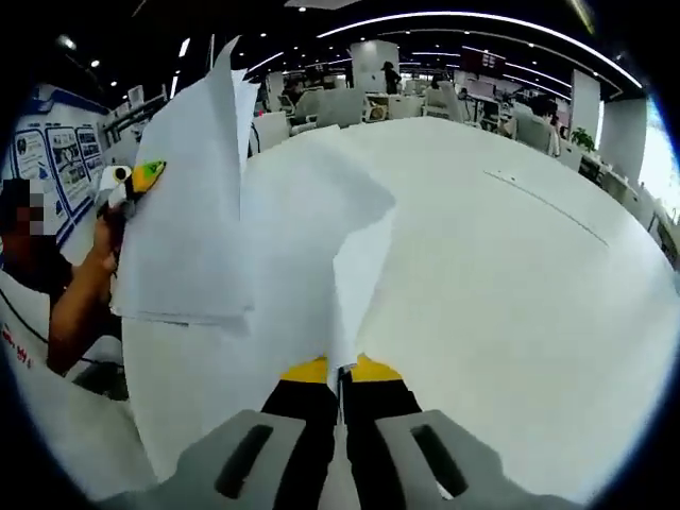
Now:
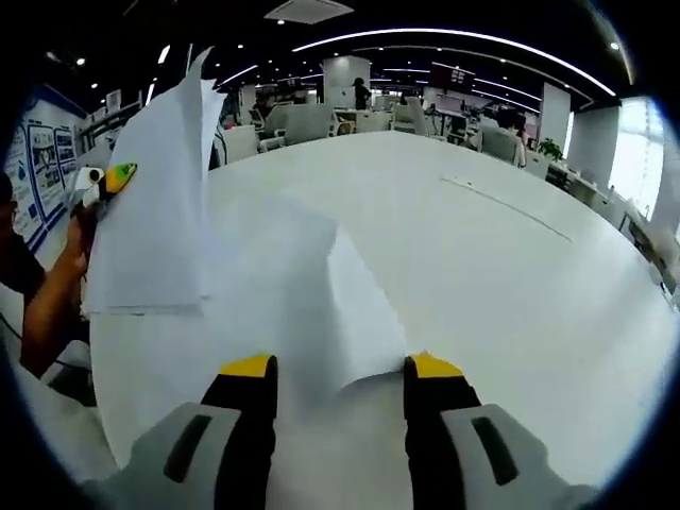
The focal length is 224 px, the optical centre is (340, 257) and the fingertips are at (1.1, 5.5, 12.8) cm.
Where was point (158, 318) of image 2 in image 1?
[198, 328]
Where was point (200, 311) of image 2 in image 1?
[243, 321]
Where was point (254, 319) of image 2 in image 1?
[302, 328]
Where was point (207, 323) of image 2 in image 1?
[252, 332]
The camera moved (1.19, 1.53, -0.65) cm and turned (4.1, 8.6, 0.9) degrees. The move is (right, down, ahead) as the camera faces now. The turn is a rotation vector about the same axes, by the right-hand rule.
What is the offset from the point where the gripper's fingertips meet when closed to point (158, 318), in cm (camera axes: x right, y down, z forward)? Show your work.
Same point in image 1: (198, 328)
Lens distortion: too large to triangulate
Depth by eye ≈ 13.5 cm
Right of the camera ≈ -15.1 cm
Down from the camera ≈ 5.0 cm
From the fingertips = (right, down, depth) − fingertips = (-15.1, 5.0, 13.5) − (1.1, 5.5, 12.8) = (-16.2, -0.5, 0.7) cm
If I closed now, would that point be between the fingertips? no
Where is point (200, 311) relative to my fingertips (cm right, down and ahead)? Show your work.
Same point in image 1: (243, 321)
Lens distortion: too large to triangulate
Depth by eye ≈ 14.6 cm
Right of the camera ≈ -10.9 cm
Down from the camera ≈ 4.2 cm
From the fingertips = (right, down, depth) − fingertips = (-10.9, 4.2, 14.6) − (1.1, 5.5, 12.8) = (-12.0, -1.3, 1.8) cm
If I closed now, would that point be between the fingertips? no
